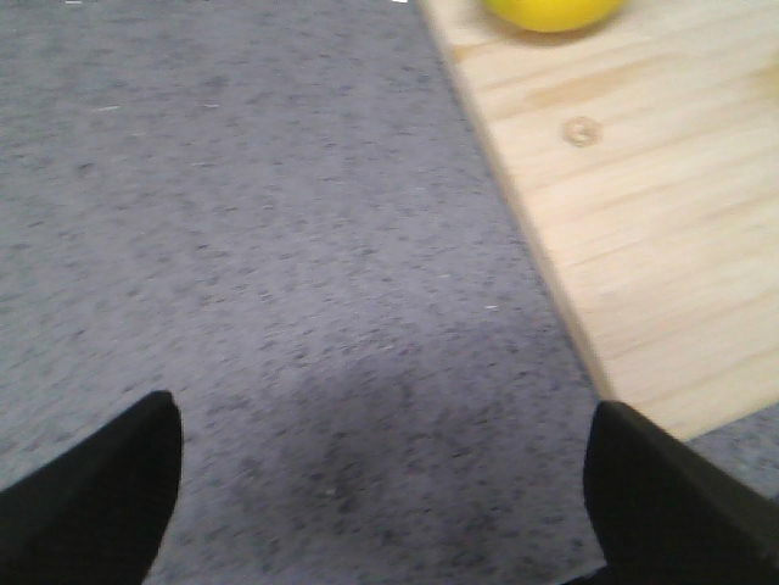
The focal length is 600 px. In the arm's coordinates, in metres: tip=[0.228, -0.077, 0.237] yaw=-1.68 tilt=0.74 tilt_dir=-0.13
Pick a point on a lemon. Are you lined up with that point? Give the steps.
Lemon: at (564, 21)
Going straight down, the gripper lands at: (371, 475)
Gap right in the image ≈ 0.080 m
Gap up in the image ≈ 0.196 m
Image right, in the arm's axes = (cos(yaw), sin(yaw)) = (cos(-1.68), sin(-1.68)) = (-0.109, -0.994)
Image up, in the arm's axes = (-sin(yaw), cos(yaw)) = (0.994, -0.109)
Move = gap right * image right + gap up * image up = 0.080 * (-0.109, -0.994) + 0.196 * (0.994, -0.109) = (0.186, -0.101) m
Target = tip + move = (0.228, -0.077) + (0.186, -0.101) = (0.414, -0.178) m
Length of the move = sqrt(0.186^2 + (-0.101)^2) = 0.212 m
Lined up (within 0.02 m)? 0.212 >= 0.02, so no
